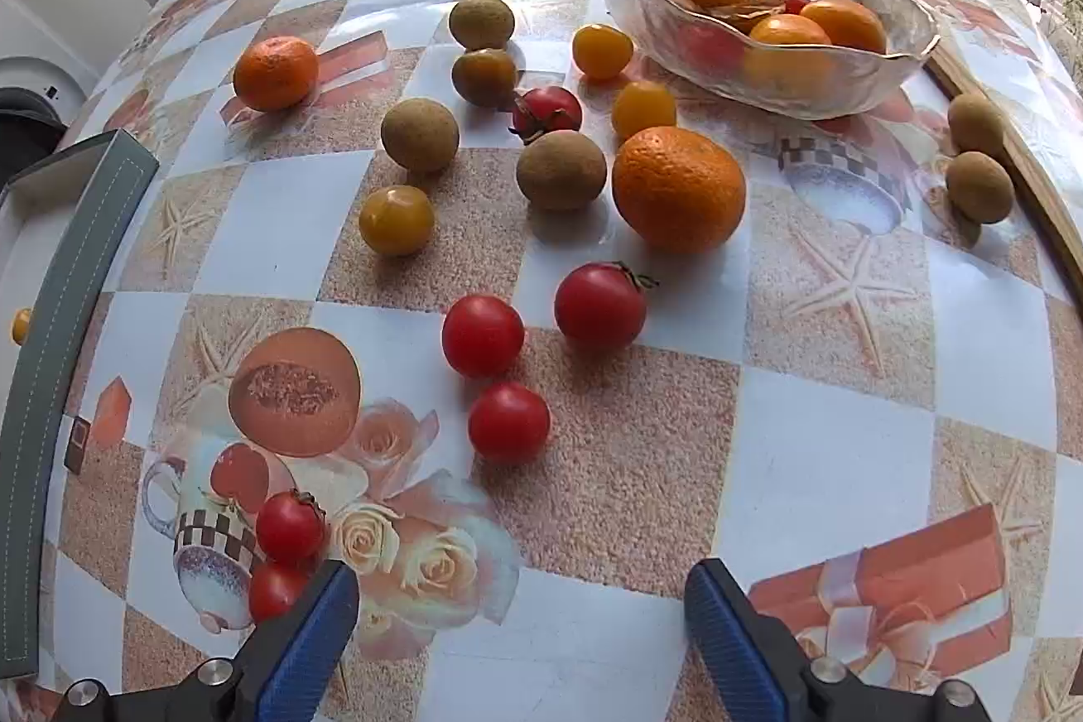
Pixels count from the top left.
Would you mind estimating how wide the red cherry tomato @ 483,330 is (cm)? Reply in plain English.
2.1 cm, roughly.
